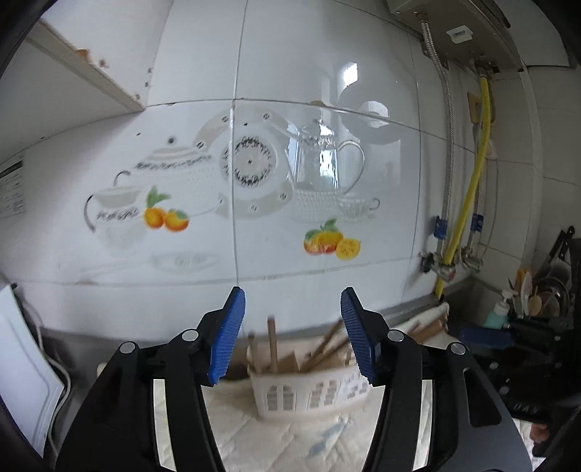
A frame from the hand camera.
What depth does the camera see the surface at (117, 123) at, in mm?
I'd say 203 millimetres.
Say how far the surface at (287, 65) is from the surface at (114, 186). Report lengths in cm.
They're about 29.2 centimetres apart.
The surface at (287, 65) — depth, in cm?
The camera is 25.1 centimetres from the surface at (287, 65).
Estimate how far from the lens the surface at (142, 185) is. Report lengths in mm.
Approximately 239 millimetres.
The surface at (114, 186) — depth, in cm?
Maybe 22.5 centimetres.
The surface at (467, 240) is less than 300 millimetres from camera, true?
no
